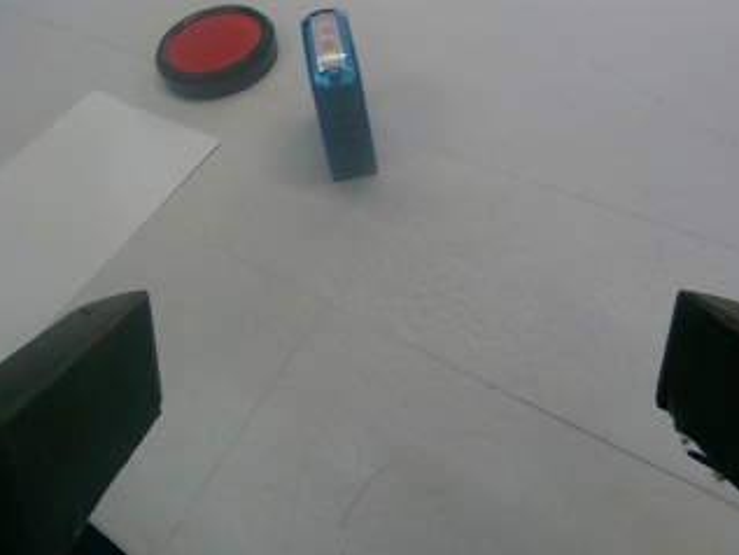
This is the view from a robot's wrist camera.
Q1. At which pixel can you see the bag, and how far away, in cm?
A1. I can't spot any bag.

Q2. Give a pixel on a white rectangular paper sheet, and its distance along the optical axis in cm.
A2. 31,243, 23.7 centimetres

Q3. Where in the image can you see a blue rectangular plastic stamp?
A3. 339,96

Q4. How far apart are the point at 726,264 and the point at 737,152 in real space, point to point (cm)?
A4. 5.9 centimetres

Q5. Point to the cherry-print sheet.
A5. I don't see a cherry-print sheet.

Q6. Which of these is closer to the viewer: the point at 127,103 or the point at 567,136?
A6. The point at 567,136

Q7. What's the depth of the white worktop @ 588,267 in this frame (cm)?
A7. 19.5 centimetres

